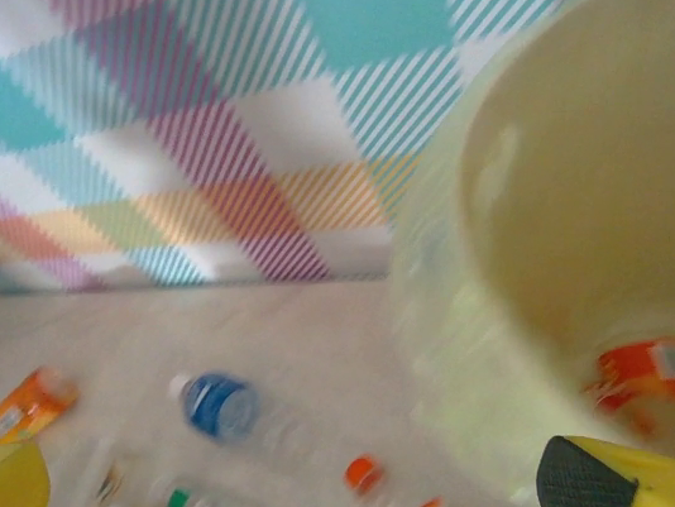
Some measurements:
Robot self-check: advance 5 centimeters in gripper direction; still short of the bin @ (455,329)? (yes/no) yes
In this wrist-cam shot, is the bin @ (455,329) on the left or the right side of the fingers? right
